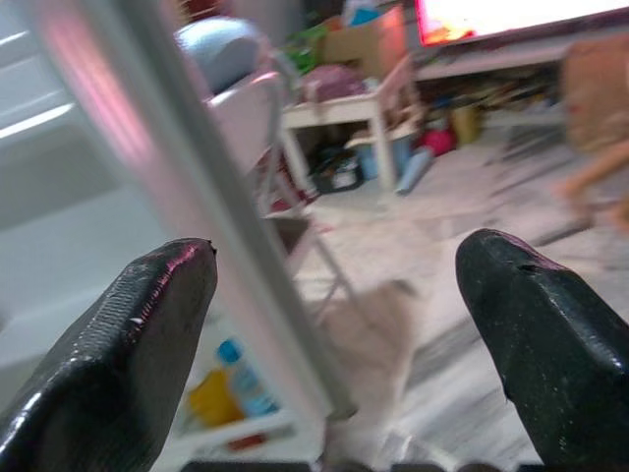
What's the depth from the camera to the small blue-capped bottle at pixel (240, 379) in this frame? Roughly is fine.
0.52 m

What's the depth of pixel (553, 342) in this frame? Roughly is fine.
0.07 m

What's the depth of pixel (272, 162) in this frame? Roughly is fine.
0.86 m

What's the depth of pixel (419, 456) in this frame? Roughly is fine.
0.83 m

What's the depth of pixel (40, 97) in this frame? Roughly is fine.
0.28 m

